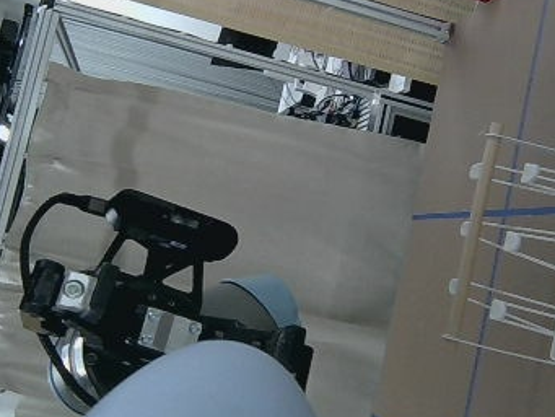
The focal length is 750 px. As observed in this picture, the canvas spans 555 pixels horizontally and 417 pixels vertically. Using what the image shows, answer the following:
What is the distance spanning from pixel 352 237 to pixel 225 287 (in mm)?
1477

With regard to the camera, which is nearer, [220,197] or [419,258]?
[419,258]

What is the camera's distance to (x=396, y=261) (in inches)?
81.91

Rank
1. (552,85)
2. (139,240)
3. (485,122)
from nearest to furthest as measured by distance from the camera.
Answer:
(139,240)
(552,85)
(485,122)

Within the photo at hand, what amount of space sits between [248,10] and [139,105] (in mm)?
381

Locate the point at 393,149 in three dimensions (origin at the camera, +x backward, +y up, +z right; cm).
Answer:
(-208.7, 16.6, 32.2)

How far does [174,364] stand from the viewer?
17.2cm

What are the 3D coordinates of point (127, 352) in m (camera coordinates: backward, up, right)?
(-0.389, -0.074, -0.077)

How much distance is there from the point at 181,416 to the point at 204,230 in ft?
1.160

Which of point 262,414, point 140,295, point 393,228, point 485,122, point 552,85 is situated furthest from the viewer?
point 393,228

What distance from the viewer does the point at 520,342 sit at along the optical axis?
996 mm

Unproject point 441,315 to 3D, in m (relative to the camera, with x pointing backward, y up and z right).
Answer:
(-1.262, -0.179, 0.276)

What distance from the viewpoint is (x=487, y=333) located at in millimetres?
1088

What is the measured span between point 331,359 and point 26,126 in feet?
3.299

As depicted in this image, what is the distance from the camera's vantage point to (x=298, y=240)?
2.039 m

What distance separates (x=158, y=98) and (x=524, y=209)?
1.196m

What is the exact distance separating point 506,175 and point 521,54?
0.655 feet

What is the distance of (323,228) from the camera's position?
2.051 m

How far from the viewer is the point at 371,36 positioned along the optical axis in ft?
6.535

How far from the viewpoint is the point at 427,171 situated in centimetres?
148.3

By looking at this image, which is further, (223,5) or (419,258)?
(223,5)

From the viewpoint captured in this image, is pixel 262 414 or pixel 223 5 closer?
pixel 262 414

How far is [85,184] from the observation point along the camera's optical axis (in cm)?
196.3
